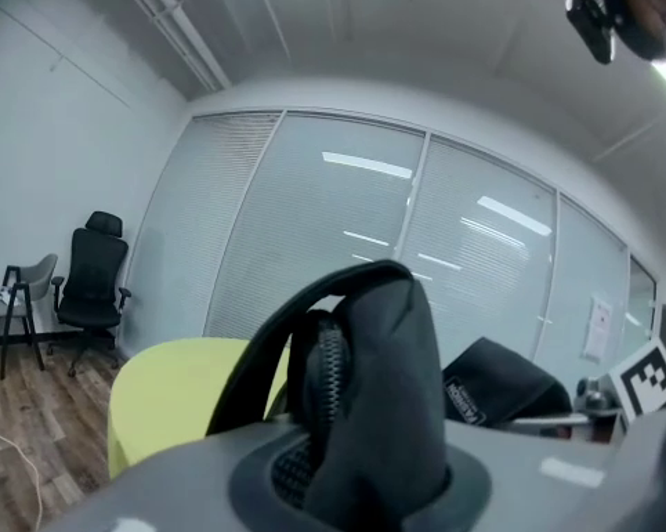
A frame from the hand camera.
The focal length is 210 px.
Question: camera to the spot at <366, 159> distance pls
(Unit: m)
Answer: 1.380 metres

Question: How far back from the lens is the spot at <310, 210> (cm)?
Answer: 135.6 centimetres

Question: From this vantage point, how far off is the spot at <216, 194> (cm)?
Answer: 150.0 centimetres

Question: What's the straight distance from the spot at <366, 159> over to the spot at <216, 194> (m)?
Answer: 1.132 metres

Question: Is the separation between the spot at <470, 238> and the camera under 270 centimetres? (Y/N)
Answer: Y

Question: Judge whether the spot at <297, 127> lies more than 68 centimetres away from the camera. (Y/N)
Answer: Y

